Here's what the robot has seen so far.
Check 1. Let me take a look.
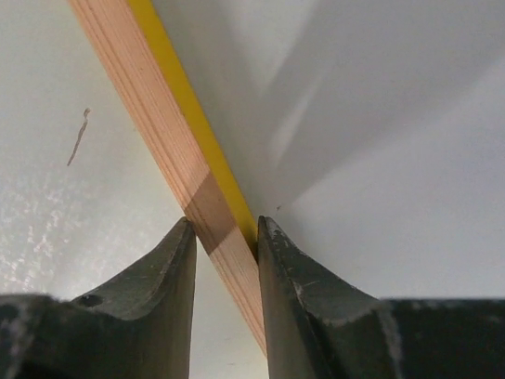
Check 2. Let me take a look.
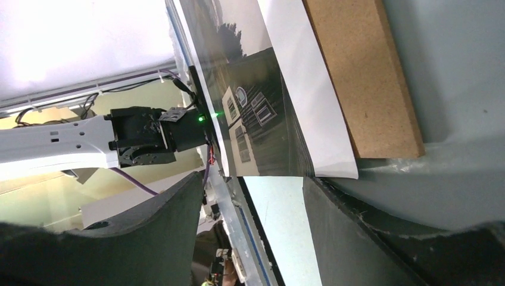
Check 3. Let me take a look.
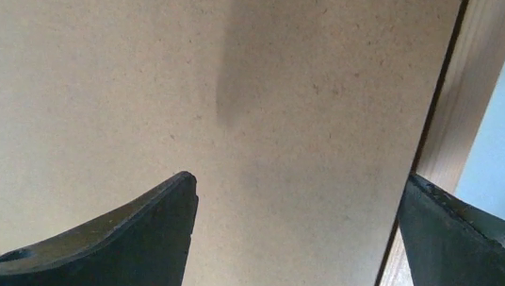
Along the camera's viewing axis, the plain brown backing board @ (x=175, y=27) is 16 centimetres out.
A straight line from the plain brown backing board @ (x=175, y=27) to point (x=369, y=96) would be 8 centimetres long.
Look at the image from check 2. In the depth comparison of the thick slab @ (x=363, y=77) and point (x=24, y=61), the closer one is the thick slab @ (x=363, y=77).
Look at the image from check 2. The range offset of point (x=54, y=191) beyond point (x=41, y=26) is 166 centimetres.
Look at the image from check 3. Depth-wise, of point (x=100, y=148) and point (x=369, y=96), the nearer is point (x=369, y=96).
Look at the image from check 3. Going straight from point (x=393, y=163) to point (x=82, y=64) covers 15 centimetres.
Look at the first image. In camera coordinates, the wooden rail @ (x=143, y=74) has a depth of 11 centimetres.
